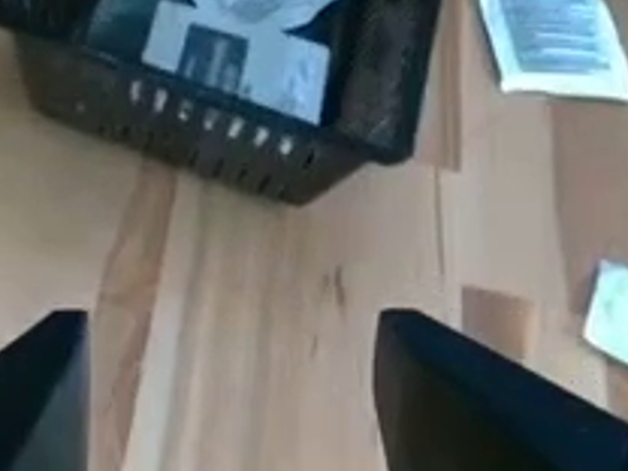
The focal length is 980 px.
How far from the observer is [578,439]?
0.078 m

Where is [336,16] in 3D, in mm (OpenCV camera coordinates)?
(7, -75, 334)

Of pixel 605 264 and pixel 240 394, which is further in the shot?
pixel 605 264

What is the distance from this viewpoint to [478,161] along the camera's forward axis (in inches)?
12.85

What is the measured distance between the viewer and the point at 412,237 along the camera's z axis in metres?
0.304

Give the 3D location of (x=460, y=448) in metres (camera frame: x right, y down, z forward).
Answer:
(0.012, 0.018, 0.087)

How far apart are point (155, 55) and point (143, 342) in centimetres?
9.6

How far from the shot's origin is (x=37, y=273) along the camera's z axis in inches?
10.19

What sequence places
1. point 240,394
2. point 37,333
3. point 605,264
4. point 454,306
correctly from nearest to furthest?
point 37,333
point 240,394
point 454,306
point 605,264

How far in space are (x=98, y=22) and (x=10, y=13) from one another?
0.069m

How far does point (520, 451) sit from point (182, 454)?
183 millimetres

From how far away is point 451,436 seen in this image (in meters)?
0.089

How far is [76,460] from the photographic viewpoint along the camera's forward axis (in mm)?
93

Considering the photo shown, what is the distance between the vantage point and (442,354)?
0.312 ft

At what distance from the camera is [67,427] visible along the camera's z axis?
0.086m

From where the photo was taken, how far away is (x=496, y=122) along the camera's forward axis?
338 mm

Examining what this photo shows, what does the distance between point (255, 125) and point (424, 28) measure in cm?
6.0

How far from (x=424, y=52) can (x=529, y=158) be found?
0.077 m

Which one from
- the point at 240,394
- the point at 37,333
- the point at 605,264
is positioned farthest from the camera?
the point at 605,264

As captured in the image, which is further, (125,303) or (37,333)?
(125,303)

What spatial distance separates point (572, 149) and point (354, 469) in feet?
0.463

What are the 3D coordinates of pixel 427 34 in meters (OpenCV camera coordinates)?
(0.030, -0.056, 0.276)
